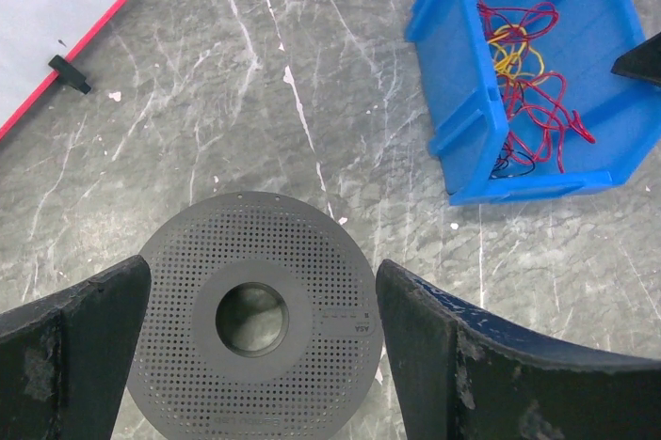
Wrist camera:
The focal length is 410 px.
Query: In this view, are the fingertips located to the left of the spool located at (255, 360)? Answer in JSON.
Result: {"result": false}
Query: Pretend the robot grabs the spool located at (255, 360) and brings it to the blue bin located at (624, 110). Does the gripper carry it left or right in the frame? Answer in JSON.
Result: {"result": "right"}
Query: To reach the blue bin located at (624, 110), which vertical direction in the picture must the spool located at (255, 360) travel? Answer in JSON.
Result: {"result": "up"}
